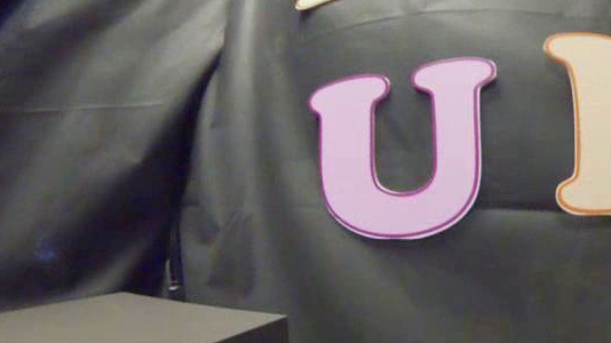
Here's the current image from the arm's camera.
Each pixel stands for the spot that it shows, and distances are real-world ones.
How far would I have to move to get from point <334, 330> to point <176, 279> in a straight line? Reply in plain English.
It's about 31.4 centimeters.
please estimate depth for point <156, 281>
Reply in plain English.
It's about 59.8 centimeters away.
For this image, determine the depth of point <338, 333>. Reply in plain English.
41.3 centimeters or so.
